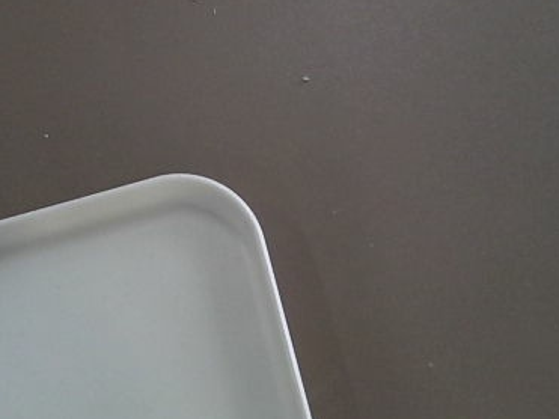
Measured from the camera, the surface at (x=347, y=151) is 0.281m away.
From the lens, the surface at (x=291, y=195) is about 0.277m away.
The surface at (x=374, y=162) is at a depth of 0.280m.
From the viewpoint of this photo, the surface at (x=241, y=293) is 0.266m away.
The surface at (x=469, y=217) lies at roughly 0.272m from the camera.
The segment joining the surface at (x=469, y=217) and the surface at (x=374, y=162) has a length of 0.041m.
